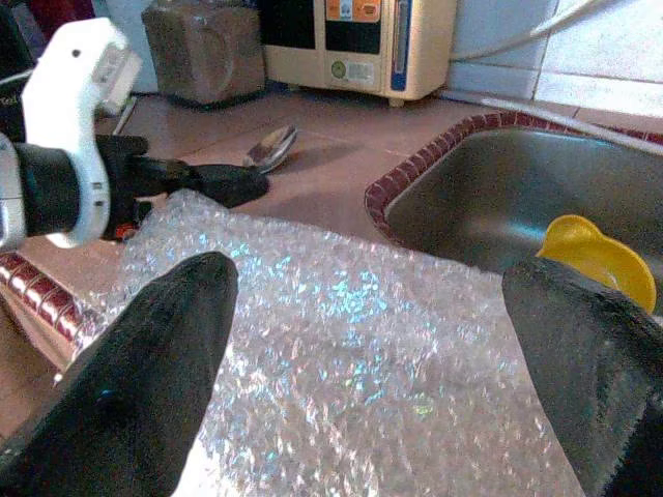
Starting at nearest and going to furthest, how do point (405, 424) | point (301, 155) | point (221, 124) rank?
point (405, 424) < point (301, 155) < point (221, 124)

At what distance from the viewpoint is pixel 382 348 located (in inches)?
5.79

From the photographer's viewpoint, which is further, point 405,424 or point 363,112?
point 363,112

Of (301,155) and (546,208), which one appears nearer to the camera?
(301,155)

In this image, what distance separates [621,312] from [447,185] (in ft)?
1.29

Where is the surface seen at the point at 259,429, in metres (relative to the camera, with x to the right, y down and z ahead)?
(-0.025, 0.065, 0.145)

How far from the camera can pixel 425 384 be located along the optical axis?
0.14m

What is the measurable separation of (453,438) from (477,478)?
12mm

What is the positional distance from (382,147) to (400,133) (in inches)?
1.78

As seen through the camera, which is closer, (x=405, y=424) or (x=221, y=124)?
(x=405, y=424)

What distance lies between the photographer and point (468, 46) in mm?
555

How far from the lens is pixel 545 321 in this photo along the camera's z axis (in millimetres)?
83

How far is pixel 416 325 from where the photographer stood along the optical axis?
148 millimetres

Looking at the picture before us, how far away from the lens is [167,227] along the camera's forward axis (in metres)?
0.18

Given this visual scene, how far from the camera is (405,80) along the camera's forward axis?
459 millimetres

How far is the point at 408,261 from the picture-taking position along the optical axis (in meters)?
0.16

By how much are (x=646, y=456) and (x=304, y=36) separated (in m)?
0.52

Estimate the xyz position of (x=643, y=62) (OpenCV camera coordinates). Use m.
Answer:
(0.351, -0.201, 0.464)

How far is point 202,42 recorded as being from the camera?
0.46m

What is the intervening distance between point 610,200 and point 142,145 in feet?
1.56

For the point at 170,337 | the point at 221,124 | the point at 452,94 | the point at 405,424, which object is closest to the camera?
the point at 170,337

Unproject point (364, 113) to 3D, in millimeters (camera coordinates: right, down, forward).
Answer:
(40, -153, 494)

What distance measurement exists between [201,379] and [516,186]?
1.643ft
